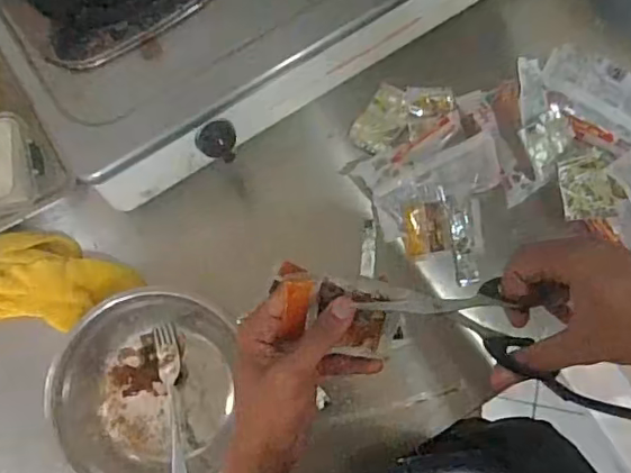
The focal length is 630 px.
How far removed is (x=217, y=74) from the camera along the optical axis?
2.237ft

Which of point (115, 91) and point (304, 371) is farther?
point (115, 91)

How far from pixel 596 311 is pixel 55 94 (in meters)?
0.55

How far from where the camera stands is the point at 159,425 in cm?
67.2

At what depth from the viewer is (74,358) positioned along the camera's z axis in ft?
2.13

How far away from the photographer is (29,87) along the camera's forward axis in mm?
649

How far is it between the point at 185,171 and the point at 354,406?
1.048 ft

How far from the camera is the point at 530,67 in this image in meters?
0.71

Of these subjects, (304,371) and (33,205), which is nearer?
(304,371)

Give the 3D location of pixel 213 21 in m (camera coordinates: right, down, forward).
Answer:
(-0.108, -0.228, 0.676)

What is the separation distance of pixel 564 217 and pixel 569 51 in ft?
0.69

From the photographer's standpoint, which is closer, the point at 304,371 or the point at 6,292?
the point at 304,371

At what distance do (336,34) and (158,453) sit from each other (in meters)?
0.49

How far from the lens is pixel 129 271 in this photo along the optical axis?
2.358ft

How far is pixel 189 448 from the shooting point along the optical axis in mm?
672

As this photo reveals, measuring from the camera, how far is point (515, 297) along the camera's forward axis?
43.7 cm

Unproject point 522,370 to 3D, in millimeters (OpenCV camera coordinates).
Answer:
(135, 87, 406)

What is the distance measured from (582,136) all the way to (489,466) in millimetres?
398

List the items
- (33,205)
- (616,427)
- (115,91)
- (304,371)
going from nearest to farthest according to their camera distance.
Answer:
(304,371) → (115,91) → (33,205) → (616,427)

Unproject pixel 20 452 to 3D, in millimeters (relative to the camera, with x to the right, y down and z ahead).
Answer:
(-364, 267, 776)

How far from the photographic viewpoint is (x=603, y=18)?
975mm

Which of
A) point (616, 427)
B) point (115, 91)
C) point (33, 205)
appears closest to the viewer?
point (115, 91)

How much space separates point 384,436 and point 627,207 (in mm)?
370
